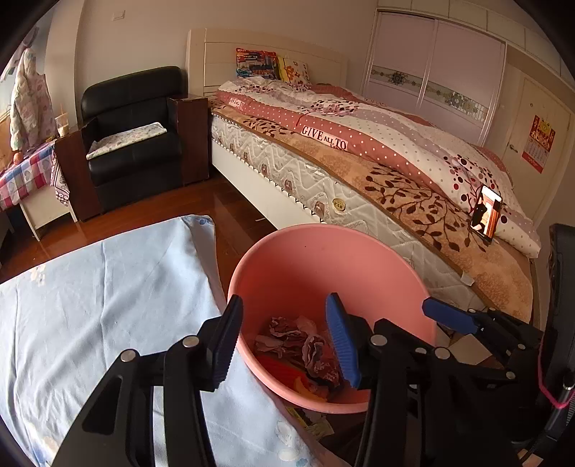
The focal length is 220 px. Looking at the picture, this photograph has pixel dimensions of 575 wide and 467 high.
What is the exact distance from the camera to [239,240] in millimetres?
1008

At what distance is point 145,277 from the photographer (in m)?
0.23

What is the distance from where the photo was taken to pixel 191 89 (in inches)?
50.65

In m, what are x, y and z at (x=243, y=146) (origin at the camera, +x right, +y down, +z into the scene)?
(-0.190, -0.436, 0.911)

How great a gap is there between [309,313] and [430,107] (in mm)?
2759

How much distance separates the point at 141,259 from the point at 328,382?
32.5 cm

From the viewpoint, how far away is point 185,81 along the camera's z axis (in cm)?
123.8

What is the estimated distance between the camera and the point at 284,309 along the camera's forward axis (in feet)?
1.17

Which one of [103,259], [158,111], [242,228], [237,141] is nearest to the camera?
[103,259]

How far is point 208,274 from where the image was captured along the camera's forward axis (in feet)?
0.79

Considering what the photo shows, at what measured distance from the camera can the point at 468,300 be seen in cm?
35.4

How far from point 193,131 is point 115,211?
2.156 ft

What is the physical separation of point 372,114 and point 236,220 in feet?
2.61

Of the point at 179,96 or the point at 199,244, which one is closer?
the point at 199,244

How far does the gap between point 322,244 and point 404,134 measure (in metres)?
0.49

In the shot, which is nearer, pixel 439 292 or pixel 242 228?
pixel 439 292

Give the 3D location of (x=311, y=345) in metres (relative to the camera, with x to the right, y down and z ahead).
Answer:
(0.039, 0.156, 0.314)

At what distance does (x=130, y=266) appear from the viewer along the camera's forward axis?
0.23 meters

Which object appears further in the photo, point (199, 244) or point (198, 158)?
point (198, 158)

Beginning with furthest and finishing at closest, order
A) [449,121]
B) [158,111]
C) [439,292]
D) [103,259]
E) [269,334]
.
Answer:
[449,121]
[158,111]
[439,292]
[269,334]
[103,259]

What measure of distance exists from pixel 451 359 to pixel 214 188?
1.37 metres

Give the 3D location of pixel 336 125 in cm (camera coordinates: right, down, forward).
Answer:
(14.9, -35.5, 58.1)

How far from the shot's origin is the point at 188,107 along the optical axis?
94.3 centimetres
